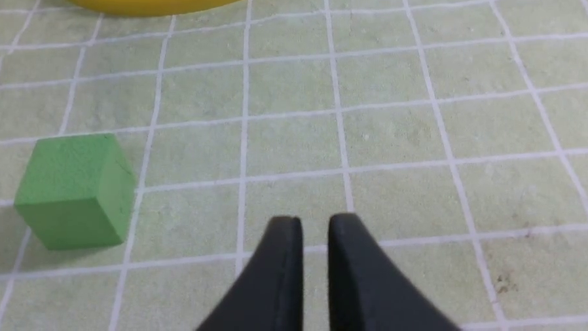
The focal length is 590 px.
How far is the small green cube near 73,200 from where the picture was taken? Tell me briefly.
Answer: Looks like 0.237 m.
How wide is the small green cube near 73,200, for grasping purposes? Answer in a sentence.
Answer: I'd estimate 0.051 m.
